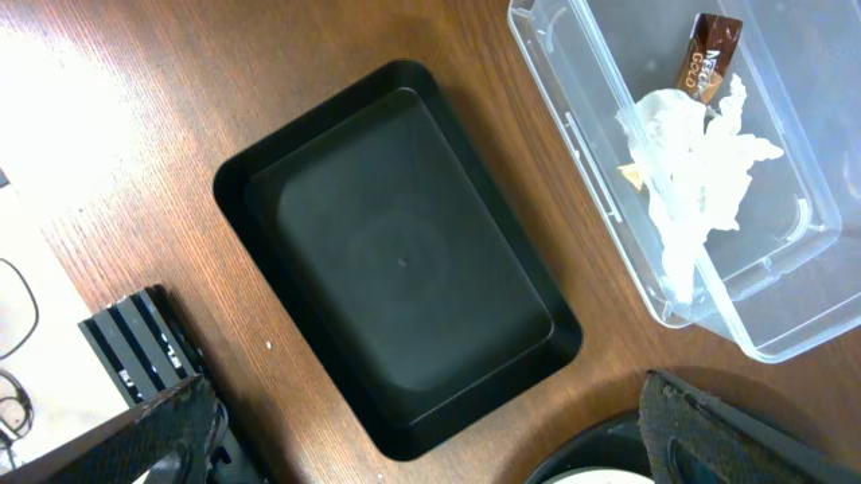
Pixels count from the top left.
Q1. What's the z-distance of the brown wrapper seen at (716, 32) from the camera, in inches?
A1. Roughly 14.0 in

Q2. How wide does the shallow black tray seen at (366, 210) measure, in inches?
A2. Roughly 7.8 in

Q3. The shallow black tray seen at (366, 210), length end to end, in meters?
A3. Roughly 0.284 m

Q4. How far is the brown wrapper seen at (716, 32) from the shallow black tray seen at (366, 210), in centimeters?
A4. Roughly 32.2 cm

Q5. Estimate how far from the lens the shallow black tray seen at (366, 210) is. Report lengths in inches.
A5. Roughly 14.3 in

